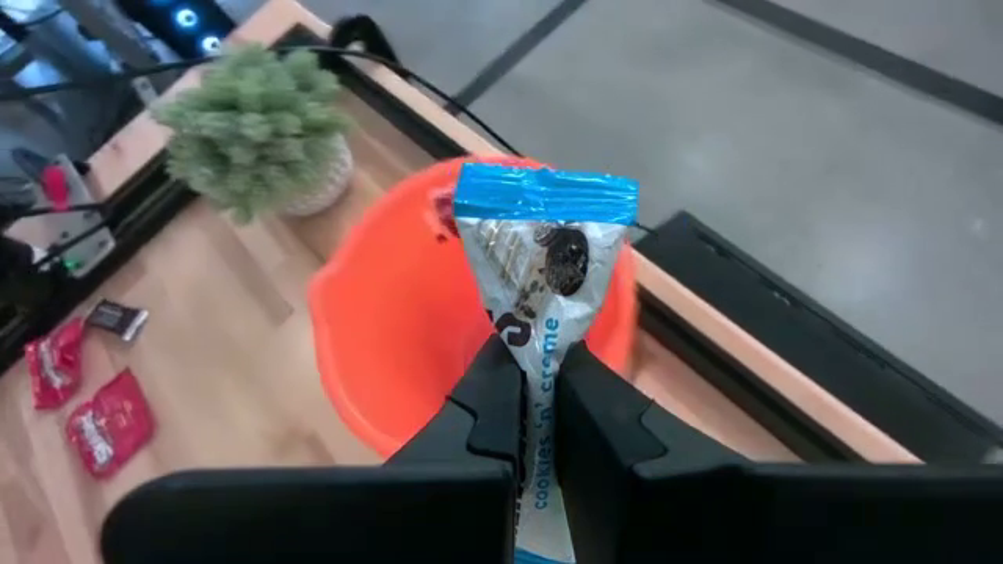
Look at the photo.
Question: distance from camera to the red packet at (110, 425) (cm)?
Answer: approximately 44.3 cm

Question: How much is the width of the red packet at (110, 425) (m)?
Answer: approximately 0.070 m

